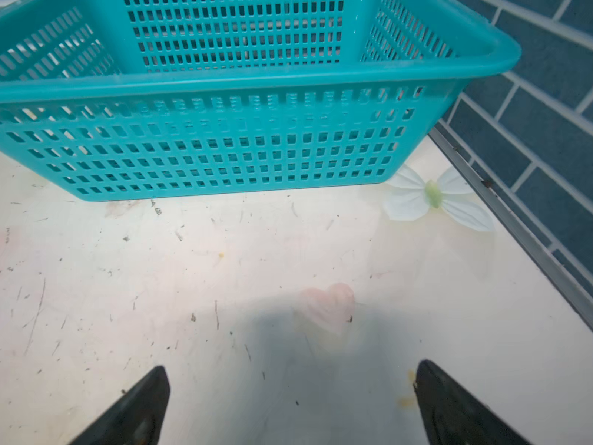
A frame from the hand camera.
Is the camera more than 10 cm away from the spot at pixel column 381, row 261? yes
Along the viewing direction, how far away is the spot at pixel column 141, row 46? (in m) Estimated at 0.311 m.
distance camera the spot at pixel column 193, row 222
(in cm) Close to 20.4 cm.
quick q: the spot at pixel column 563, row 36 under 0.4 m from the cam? yes
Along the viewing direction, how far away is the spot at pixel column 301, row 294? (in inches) I'd say 6.7 in.
